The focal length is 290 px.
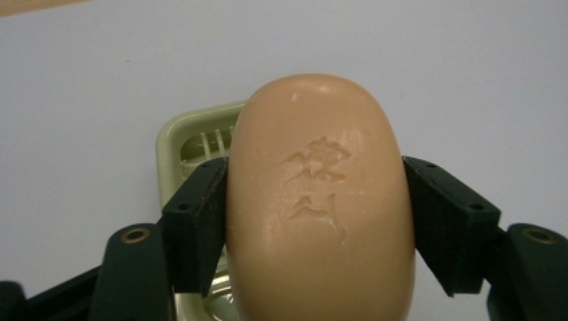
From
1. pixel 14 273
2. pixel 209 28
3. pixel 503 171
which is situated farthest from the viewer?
pixel 209 28

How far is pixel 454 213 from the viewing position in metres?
0.070

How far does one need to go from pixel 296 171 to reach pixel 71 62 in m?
0.238

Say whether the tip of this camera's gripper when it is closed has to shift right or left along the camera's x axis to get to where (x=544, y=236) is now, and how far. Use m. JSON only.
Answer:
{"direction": "right", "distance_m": 0.048}

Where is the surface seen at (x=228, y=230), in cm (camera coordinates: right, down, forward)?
(-1.6, 2.0, 8.3)

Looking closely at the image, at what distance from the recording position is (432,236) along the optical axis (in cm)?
7.9

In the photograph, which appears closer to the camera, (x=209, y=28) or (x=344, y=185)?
(x=344, y=185)

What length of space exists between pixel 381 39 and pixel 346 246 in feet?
0.733

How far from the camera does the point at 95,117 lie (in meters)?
0.202

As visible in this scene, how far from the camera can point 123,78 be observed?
21.9cm

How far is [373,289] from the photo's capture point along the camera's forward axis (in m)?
0.072

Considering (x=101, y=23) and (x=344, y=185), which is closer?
(x=344, y=185)

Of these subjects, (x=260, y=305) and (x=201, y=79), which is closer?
(x=260, y=305)

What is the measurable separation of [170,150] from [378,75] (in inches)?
6.43

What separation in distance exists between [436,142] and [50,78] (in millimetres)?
285

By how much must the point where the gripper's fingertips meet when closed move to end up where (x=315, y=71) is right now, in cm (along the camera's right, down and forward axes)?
(1.5, -7.7, 11.3)

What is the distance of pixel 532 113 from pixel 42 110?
13.93 inches

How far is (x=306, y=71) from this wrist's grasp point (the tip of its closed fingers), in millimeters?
136

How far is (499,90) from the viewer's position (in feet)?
0.727

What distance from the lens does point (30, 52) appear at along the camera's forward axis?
229 mm

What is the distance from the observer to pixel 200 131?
17.0 centimetres

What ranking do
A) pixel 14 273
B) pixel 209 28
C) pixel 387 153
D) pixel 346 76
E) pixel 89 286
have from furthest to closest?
pixel 209 28 → pixel 346 76 → pixel 14 273 → pixel 387 153 → pixel 89 286

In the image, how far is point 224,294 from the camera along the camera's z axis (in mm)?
132

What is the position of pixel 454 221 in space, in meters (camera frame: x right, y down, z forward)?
(0.041, 0.015, 0.070)

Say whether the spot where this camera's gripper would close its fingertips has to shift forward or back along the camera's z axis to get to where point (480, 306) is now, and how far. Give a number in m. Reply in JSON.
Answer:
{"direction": "forward", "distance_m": 0.036}

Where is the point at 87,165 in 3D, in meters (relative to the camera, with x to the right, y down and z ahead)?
(-0.125, 0.003, 0.184)

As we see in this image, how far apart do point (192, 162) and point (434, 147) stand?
0.158m
